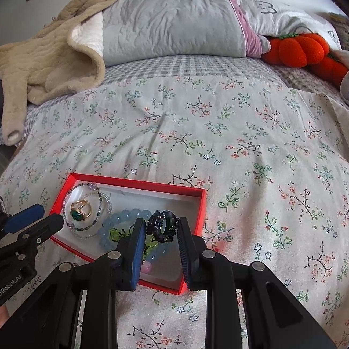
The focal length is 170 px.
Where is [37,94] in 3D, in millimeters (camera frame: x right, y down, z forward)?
(-768, -481, 615)

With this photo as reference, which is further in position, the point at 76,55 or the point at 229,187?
the point at 76,55

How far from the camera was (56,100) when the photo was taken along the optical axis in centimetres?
47.4

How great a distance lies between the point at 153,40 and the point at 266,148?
576 millimetres

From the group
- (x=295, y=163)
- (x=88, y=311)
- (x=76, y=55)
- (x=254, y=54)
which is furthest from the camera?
(x=76, y=55)

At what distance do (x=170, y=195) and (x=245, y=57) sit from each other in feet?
2.13

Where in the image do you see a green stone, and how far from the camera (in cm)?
(77, 215), 16.6 cm

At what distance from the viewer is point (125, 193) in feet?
0.59

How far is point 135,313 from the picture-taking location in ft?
0.42

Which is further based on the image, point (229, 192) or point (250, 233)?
point (229, 192)

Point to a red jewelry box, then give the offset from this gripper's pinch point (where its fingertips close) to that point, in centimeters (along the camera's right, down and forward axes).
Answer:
[140,183], offset (-2.6, -3.3, 3.8)

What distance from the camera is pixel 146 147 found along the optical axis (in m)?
0.27

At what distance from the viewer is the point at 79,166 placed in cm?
27.2

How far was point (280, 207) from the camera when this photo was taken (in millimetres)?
178

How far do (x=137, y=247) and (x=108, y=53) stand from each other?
0.76 m

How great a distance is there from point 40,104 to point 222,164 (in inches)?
35.19

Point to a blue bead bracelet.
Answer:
(124,216)

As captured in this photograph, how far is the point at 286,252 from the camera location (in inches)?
5.68

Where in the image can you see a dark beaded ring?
[162,225]

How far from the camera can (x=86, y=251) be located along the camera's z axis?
0.14m

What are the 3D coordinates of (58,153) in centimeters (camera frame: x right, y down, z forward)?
(-26.8, -5.3, 31.5)

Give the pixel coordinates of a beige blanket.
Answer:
(41,56)
